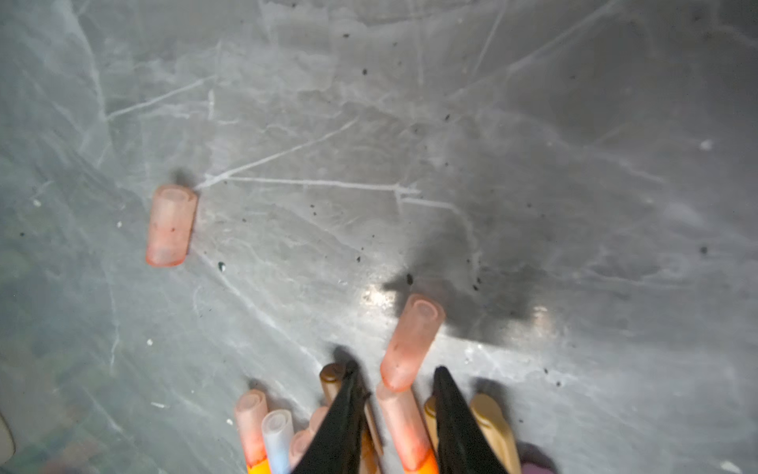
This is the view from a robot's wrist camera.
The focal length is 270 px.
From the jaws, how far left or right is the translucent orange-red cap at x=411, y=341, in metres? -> right 0.007 m
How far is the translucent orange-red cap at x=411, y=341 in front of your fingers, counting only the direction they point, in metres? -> about 0.011 m
